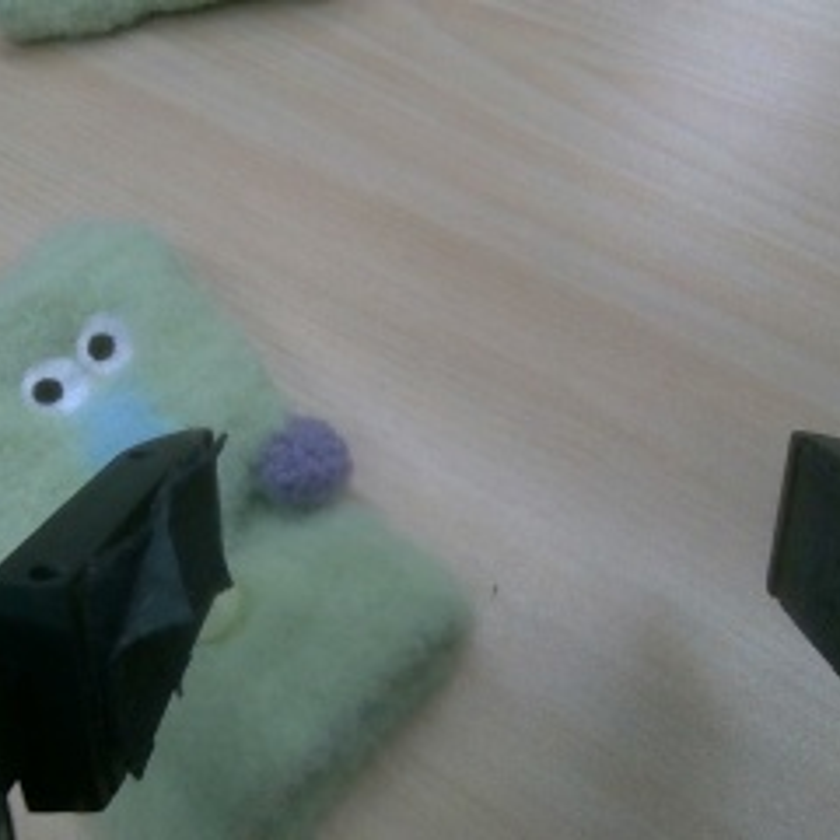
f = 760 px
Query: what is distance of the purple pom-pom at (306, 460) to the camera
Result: Looks like 12 cm.
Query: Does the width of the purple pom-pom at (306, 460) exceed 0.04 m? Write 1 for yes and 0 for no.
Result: 0
